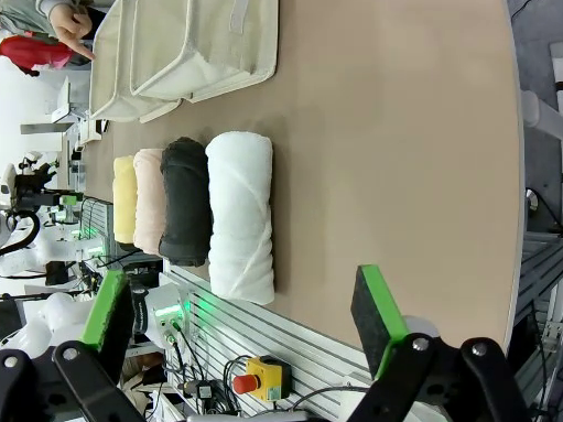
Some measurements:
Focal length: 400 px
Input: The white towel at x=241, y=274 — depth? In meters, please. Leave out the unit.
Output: 0.465
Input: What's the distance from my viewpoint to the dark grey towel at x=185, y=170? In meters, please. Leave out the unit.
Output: 0.631
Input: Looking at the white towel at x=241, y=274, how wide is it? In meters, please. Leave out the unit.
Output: 0.069
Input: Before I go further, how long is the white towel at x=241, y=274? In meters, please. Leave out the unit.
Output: 0.205
